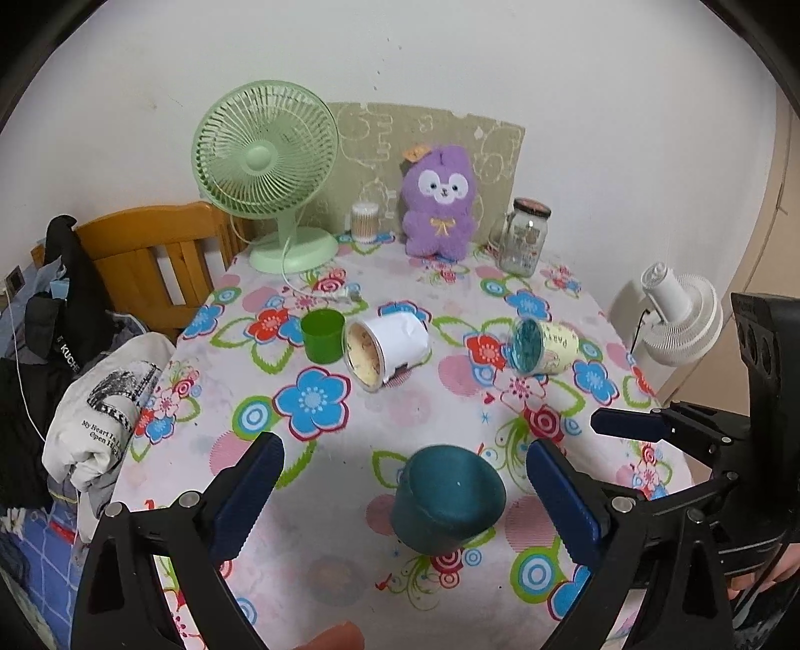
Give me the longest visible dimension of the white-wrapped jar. about 9.6 cm
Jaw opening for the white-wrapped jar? about 6.3 cm
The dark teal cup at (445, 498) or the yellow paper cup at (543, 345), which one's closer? the dark teal cup
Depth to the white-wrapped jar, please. about 29.0 cm
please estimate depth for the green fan about 32.9 cm
